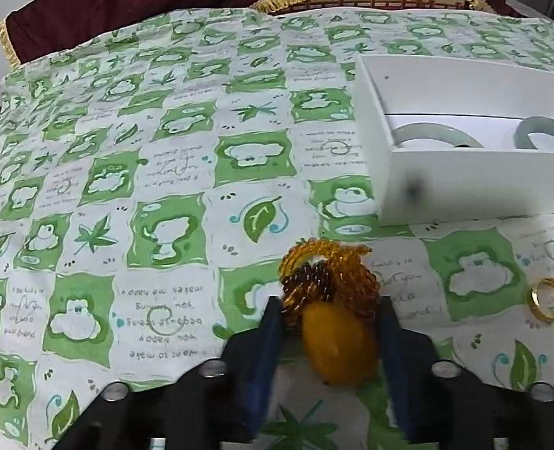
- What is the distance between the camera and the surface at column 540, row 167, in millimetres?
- Its depth is about 114 mm.
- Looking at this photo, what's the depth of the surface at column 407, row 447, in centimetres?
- Maybe 8.9 cm.
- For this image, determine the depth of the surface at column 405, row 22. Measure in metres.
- Roughly 0.316 m from the viewpoint.
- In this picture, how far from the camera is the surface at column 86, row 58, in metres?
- 0.353 m, roughly.
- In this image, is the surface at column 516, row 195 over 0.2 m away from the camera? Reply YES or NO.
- NO
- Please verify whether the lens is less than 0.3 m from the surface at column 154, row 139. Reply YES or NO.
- YES
